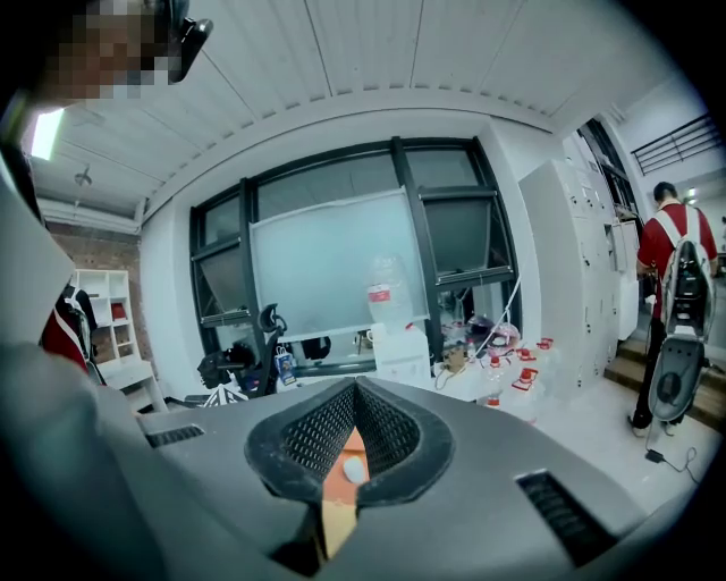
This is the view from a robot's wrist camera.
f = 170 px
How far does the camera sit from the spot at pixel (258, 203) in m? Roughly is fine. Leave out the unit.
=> 1.6
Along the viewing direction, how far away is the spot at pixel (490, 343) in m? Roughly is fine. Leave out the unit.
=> 1.2
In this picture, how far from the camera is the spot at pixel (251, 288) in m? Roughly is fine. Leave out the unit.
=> 1.4
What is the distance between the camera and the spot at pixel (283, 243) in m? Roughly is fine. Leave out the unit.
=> 1.5
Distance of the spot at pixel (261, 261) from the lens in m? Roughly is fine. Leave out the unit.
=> 1.5
